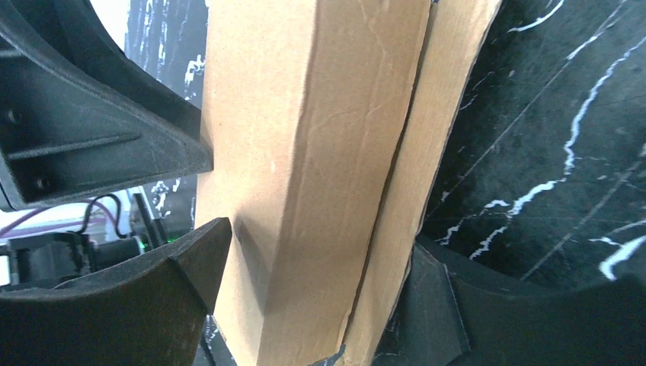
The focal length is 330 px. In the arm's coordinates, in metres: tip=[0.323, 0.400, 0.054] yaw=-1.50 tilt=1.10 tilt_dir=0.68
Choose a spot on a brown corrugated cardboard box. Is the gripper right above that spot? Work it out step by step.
Brown corrugated cardboard box: at (312, 60)
Going straight down, the gripper lands at: (306, 225)
Error right in the picture ≈ 0.038 m
Error up in the picture ≈ 0.057 m
Picture right, in the arm's axes = (cos(yaw), sin(yaw)) = (cos(-1.50), sin(-1.50)) = (0.071, -0.997)
Picture up, in the arm's axes = (-sin(yaw), cos(yaw)) = (0.997, 0.071)
Move = error right × picture right + error up × picture up = 0.038 × (0.071, -0.997) + 0.057 × (0.997, 0.071) = (0.060, -0.034) m
New position = tip + move = (0.323, 0.400) + (0.060, -0.034) = (0.383, 0.366) m
Length of the move = √(0.060² + (-0.034)²) = 0.069 m
Lined up (within 0.02 m)? 0.069 ≥ 0.02, so no
